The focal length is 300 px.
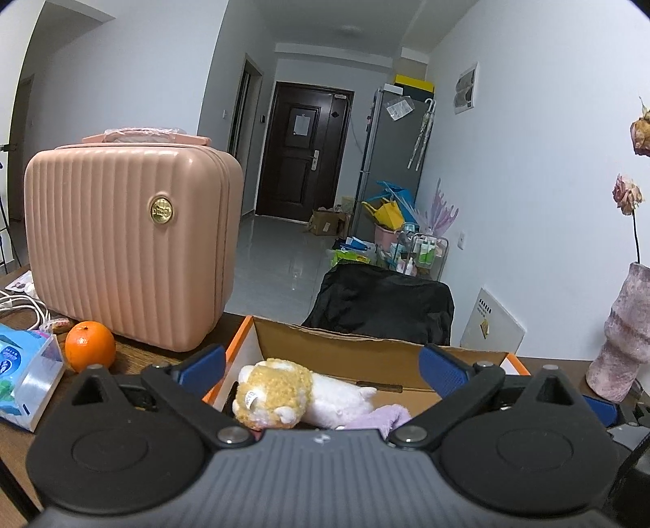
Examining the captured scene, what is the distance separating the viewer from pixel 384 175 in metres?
2.662

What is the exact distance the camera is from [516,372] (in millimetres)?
296

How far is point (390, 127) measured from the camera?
2.507 meters

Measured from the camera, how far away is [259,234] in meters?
3.695

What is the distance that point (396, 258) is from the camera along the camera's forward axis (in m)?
2.138

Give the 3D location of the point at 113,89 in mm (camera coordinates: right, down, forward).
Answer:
(-1982, -1716, 1954)

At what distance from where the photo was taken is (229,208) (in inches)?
12.90

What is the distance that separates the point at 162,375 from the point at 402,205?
7.857 feet

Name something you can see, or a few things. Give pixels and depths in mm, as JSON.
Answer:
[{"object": "orange", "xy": [90, 345], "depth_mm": 237}, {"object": "plush toy", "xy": [284, 390], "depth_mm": 209}, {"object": "lilac fluffy cloth", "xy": [378, 418], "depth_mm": 214}, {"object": "pink ribbed case", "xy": [130, 248], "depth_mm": 265}]

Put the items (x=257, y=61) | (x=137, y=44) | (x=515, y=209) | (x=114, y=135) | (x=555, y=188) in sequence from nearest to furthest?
1. (x=114, y=135)
2. (x=555, y=188)
3. (x=515, y=209)
4. (x=137, y=44)
5. (x=257, y=61)

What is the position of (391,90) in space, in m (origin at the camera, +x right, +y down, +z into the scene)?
(0.622, -1.658, 2.384)

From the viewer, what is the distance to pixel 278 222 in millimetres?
4391

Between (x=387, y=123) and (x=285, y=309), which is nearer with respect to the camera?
(x=285, y=309)

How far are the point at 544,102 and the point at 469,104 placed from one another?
0.856m

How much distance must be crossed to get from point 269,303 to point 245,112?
101.79 inches

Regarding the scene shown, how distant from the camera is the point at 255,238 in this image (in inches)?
138.80

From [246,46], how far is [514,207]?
9.895 ft

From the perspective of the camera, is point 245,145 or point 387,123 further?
point 245,145
